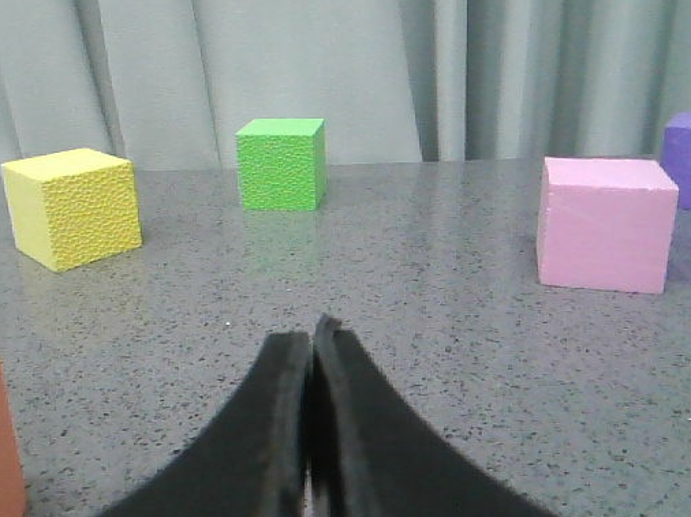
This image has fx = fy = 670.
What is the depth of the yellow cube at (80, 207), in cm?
44.0
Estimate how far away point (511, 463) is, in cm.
24.1
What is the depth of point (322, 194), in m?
0.546
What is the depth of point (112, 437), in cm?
26.2
